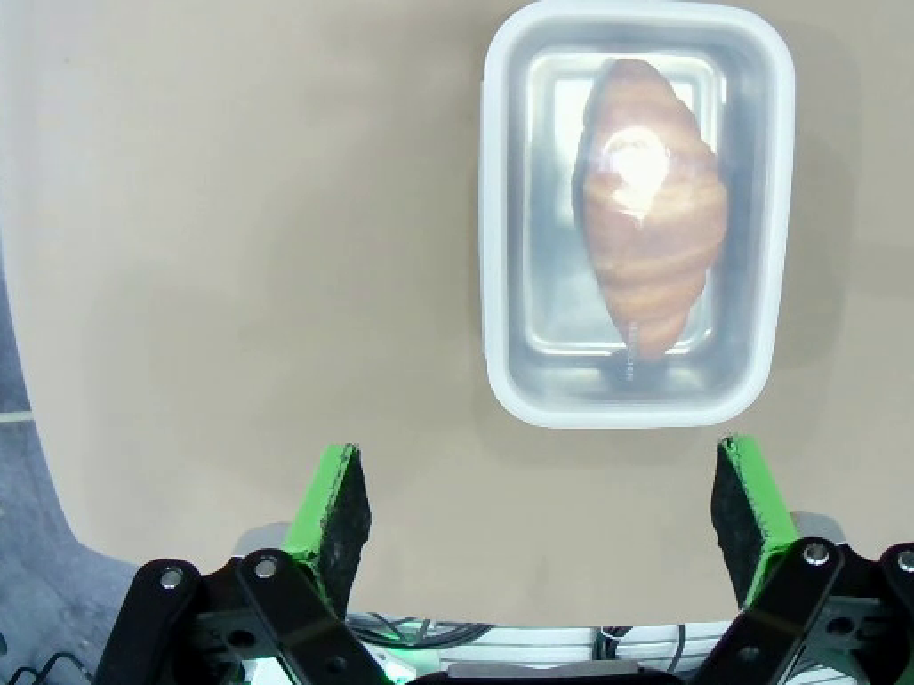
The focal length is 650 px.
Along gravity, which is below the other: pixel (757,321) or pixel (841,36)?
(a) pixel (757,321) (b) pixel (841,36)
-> (b) pixel (841,36)
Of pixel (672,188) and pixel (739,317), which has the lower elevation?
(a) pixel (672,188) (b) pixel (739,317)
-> (b) pixel (739,317)
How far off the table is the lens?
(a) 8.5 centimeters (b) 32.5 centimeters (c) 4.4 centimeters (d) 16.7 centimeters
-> (b) 32.5 centimeters
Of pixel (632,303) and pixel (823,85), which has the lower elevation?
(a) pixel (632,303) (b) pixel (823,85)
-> (b) pixel (823,85)
